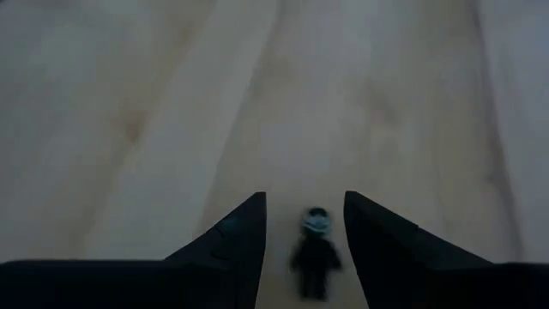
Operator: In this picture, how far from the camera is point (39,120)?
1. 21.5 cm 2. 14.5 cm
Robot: 2.
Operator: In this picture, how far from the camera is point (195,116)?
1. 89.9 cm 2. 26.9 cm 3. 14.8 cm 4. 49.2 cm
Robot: 3.
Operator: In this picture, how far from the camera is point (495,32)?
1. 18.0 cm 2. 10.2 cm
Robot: 1.
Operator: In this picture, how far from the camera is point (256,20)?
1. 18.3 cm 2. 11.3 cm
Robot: 1.
